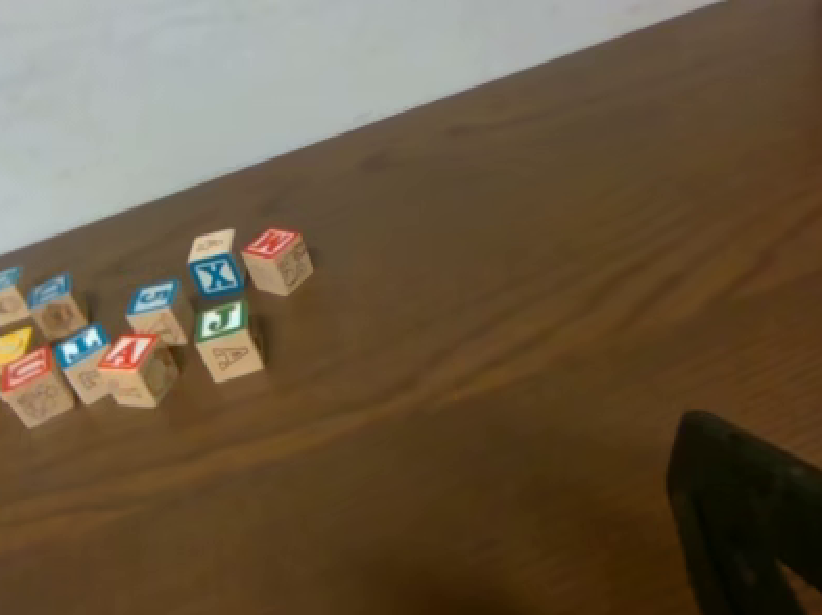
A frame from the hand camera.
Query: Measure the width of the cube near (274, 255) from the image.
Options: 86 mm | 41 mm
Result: 41 mm
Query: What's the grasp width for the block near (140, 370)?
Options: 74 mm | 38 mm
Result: 38 mm
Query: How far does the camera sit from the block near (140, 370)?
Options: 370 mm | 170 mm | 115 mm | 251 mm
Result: 370 mm
